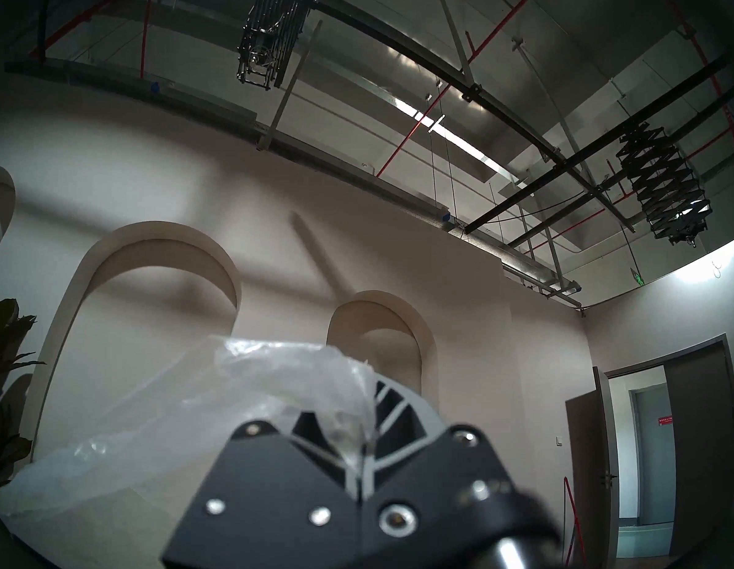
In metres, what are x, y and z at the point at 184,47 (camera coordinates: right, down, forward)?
(-2.027, -2.678, 2.783)

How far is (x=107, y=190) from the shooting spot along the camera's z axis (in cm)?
136.5

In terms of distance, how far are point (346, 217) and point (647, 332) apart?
3.404m

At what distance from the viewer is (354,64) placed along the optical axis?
11.285 feet

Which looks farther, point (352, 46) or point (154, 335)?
point (352, 46)

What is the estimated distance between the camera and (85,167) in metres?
1.338

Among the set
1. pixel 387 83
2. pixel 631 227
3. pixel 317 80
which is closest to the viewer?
pixel 631 227

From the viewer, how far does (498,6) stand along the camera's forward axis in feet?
9.480

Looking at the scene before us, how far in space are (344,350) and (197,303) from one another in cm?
90.3

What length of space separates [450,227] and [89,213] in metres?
2.580

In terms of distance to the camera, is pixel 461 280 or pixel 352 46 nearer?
pixel 461 280

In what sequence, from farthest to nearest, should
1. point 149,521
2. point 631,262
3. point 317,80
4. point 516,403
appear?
point 631,262, point 317,80, point 516,403, point 149,521

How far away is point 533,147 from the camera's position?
390.7 centimetres

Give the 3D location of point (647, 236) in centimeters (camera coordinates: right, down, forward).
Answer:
(445.6, -77.8, 410.8)

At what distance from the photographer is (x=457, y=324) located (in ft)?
7.189

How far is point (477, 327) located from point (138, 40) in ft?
15.283

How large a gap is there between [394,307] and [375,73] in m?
3.269

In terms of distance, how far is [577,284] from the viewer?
3391 mm

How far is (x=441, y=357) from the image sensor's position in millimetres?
1983

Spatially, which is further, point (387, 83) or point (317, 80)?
point (387, 83)

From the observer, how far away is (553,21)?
2.893 meters

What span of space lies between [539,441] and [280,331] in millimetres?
2350

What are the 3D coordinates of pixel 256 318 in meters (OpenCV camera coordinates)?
(-0.567, 0.173, 1.502)
